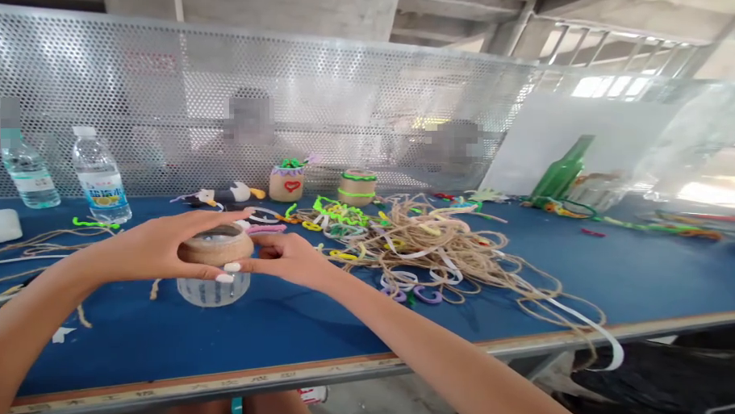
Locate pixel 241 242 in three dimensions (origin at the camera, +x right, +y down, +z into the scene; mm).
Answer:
(-125, 48, 237)

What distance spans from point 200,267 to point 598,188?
1.153m

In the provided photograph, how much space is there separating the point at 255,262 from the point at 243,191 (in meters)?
0.465

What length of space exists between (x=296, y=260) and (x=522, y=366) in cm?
50.8

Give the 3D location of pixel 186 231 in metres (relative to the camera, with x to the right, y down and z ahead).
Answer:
(-0.155, 0.028, 0.188)

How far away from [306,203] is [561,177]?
2.405ft

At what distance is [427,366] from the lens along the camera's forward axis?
0.821 feet

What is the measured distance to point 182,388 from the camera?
17.0 cm

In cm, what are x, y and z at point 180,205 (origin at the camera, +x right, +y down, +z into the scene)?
(-45.2, -0.8, 53.1)

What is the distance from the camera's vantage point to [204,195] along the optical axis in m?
0.566

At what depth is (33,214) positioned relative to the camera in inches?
13.92

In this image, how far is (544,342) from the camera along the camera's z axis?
36.7 centimetres

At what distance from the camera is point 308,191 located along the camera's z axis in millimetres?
820

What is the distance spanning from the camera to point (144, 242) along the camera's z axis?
6.35 inches

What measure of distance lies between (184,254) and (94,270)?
7.6cm

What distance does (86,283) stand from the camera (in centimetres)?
13.1

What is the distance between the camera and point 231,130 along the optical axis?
1160 millimetres

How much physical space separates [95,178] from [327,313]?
0.490 metres
